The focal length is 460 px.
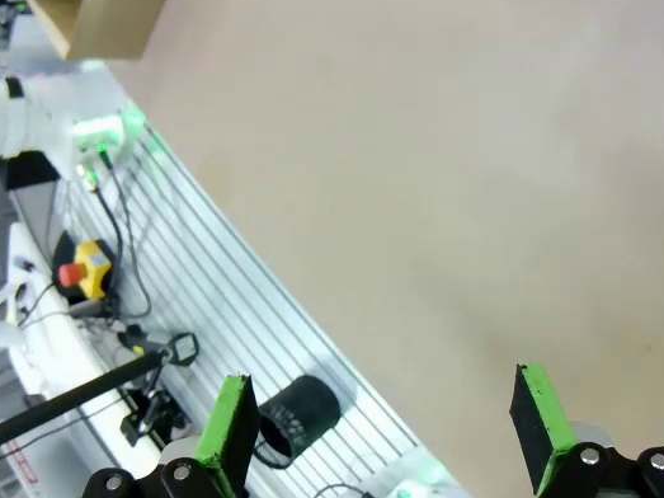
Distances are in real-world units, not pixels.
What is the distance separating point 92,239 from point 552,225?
824 millimetres

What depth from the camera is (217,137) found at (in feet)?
1.235

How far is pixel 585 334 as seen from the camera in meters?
0.244

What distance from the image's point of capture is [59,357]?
0.827m

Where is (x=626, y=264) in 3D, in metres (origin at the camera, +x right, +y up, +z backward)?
(0.164, -0.008, -0.222)

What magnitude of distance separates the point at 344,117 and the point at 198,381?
1.865 ft

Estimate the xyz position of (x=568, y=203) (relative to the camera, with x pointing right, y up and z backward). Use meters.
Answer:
(0.131, 0.026, -0.235)

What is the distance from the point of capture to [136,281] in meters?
0.761

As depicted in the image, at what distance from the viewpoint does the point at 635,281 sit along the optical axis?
221 mm

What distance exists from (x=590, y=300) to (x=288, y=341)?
0.413m

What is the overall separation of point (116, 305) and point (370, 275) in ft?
2.180

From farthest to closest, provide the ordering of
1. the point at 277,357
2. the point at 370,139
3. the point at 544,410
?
the point at 277,357, the point at 370,139, the point at 544,410

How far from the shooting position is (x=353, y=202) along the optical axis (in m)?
0.316

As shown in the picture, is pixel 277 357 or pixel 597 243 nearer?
pixel 597 243

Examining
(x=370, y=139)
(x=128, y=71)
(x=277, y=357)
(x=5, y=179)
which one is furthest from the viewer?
(x=5, y=179)

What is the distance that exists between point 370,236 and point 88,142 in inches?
21.16

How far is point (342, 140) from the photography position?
0.309 meters

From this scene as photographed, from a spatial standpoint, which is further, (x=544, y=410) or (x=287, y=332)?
(x=287, y=332)

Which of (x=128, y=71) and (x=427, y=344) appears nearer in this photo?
(x=427, y=344)

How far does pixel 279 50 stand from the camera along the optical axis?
0.320m

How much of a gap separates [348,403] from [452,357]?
0.941 ft

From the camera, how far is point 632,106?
7.93 inches

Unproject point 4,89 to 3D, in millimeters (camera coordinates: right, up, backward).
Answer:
(-464, 227, -512)
